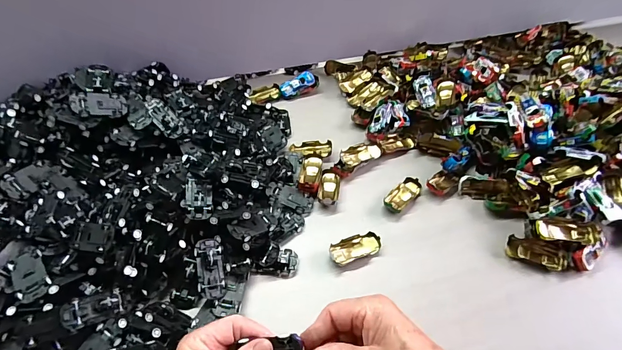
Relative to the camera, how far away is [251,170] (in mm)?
478

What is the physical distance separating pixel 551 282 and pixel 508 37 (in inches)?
19.80

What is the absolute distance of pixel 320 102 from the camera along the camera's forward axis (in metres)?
0.613

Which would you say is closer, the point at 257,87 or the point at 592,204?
the point at 592,204

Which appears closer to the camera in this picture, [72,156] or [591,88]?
[72,156]

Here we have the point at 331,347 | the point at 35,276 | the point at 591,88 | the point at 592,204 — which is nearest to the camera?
the point at 331,347

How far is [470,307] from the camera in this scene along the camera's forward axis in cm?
39.7

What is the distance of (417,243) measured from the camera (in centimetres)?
44.2

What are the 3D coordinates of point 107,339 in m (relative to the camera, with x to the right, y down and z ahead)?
(-0.210, 0.170, 0.372)

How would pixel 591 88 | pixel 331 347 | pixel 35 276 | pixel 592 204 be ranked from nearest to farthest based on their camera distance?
pixel 331 347
pixel 35 276
pixel 592 204
pixel 591 88

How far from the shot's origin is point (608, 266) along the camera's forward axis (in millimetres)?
421

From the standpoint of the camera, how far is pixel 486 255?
431 mm

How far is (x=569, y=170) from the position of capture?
458 millimetres

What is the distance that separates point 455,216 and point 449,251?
55mm

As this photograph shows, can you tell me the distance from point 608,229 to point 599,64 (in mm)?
297

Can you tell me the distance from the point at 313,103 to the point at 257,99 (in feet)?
0.315

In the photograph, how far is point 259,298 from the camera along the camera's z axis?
0.411 m

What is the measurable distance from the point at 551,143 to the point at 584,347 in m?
0.239

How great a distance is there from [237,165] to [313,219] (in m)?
0.123

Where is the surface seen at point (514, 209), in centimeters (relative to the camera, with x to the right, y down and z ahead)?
(26.0, 4.4, 46.0)

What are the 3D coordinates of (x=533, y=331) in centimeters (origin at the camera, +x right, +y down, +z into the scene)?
(24.0, 16.9, 38.8)

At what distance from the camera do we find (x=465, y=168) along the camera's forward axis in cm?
50.9

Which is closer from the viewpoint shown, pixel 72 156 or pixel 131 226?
pixel 131 226
